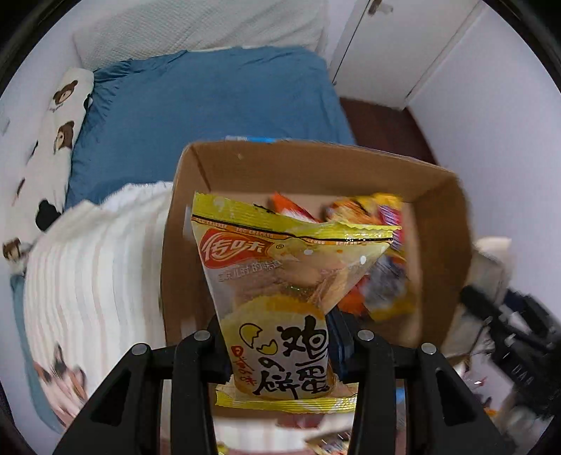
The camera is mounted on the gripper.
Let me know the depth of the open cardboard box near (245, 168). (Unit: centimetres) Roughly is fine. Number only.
23
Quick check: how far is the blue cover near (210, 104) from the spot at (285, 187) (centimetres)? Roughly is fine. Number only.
67
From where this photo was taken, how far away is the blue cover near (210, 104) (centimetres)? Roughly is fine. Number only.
71
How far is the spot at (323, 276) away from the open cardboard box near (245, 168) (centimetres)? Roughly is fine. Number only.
18
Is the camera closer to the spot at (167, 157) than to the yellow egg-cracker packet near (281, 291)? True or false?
false
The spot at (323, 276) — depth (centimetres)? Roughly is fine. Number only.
8
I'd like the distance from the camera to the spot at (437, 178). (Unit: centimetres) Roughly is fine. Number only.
22
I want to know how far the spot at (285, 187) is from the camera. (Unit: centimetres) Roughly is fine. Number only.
27
